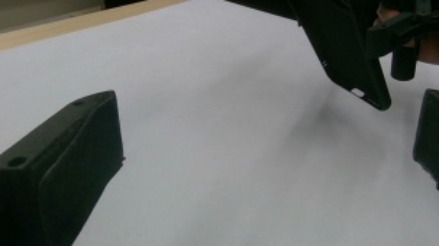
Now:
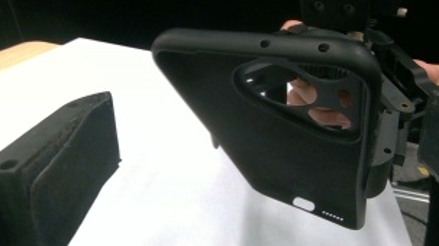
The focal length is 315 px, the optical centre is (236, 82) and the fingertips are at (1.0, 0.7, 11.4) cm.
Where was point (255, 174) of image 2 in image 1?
[332, 66]
